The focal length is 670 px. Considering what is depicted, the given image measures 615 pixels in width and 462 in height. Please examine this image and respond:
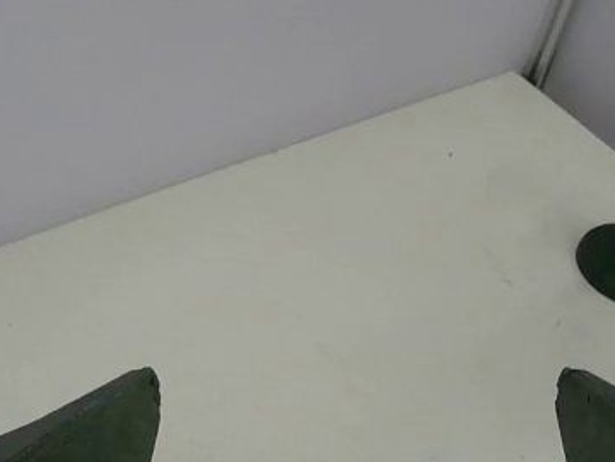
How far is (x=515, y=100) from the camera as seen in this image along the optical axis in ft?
2.989

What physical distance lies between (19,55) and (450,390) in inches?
17.84

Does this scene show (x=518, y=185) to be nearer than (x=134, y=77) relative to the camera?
No

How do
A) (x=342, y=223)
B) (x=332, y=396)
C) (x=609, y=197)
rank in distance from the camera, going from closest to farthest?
(x=332, y=396)
(x=342, y=223)
(x=609, y=197)

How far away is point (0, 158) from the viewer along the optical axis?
2.002 ft

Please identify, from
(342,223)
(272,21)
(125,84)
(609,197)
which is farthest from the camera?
(609,197)

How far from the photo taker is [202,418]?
22.03 inches

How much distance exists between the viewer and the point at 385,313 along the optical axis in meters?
0.648

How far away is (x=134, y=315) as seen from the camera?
0.626 m

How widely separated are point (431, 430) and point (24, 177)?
16.91 inches

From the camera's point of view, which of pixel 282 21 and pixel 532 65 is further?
pixel 532 65

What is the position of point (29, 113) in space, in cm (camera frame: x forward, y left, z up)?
(60.0, 23.3, 9.7)

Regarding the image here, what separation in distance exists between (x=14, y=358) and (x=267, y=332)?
21.8cm

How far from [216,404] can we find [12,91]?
11.99 inches

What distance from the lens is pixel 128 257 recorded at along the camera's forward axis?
2.206 ft

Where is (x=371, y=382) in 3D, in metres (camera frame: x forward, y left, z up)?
(0.594, -0.058, -0.137)

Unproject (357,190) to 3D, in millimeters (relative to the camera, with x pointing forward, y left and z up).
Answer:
(765, -58, 44)

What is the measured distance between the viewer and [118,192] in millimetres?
708

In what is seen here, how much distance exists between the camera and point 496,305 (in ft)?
2.181

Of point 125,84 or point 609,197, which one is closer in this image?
point 125,84

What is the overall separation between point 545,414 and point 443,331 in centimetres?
12.4

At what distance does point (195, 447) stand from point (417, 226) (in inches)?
13.36

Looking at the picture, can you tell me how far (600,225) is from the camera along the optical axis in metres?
0.759
